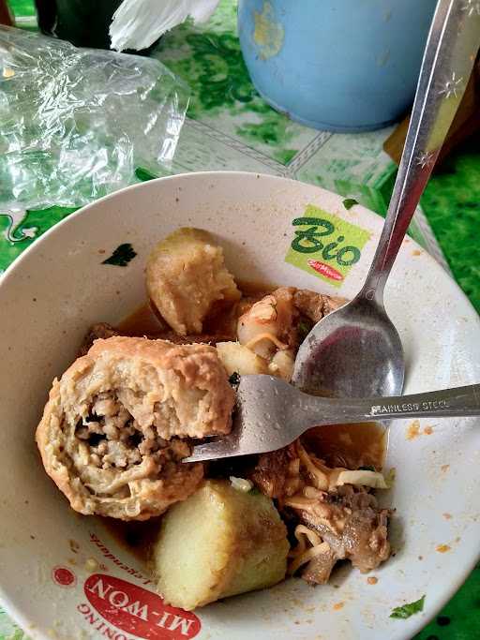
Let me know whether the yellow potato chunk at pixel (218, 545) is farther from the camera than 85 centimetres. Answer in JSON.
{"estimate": false}

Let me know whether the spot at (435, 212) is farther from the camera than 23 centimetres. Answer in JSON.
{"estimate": true}

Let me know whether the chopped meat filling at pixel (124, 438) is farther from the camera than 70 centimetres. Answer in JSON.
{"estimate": false}

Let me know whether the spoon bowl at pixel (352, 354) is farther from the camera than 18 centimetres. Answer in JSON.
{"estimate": true}

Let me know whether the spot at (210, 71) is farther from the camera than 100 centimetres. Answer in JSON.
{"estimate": false}

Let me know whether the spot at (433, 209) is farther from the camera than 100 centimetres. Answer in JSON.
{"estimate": false}

